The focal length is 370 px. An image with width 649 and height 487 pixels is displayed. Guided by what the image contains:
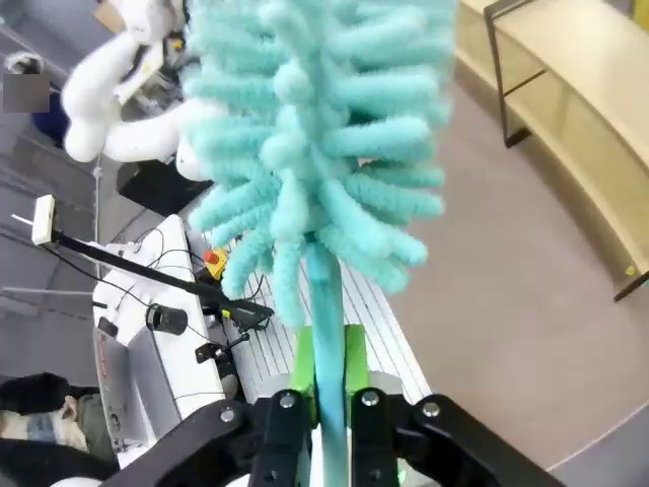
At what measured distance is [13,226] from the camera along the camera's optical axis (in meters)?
2.450

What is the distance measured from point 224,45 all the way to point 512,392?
67.7 centimetres

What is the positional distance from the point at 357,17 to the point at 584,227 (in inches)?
27.58

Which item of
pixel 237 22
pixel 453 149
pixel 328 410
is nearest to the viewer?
pixel 237 22

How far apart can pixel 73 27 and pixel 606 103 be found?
634.0 centimetres

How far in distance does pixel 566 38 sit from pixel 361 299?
62.1 centimetres

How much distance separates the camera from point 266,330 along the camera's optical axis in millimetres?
1016

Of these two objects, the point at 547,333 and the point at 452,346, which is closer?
the point at 547,333

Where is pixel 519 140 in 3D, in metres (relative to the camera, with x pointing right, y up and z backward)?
(0.426, 0.239, -0.699)

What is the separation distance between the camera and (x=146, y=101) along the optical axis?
2151 millimetres

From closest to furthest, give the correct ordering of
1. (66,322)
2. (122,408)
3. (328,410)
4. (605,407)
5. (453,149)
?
1. (328,410)
2. (605,407)
3. (453,149)
4. (122,408)
5. (66,322)

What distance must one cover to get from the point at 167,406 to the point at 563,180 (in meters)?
1.172

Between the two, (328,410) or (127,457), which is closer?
(328,410)

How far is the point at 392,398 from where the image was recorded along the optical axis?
103 mm

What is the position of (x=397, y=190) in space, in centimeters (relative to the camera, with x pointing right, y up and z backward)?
(2.1, 1.7, -10.3)

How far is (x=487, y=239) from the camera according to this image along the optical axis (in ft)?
2.221

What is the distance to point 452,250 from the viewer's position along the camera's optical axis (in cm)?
70.6

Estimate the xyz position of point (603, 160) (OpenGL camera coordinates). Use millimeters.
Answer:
(449, 144, -457)

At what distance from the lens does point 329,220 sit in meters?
0.100

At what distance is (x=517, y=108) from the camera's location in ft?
1.825

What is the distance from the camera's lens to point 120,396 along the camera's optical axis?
3.021 feet

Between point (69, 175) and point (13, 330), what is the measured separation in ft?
7.074

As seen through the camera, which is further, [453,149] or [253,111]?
[453,149]
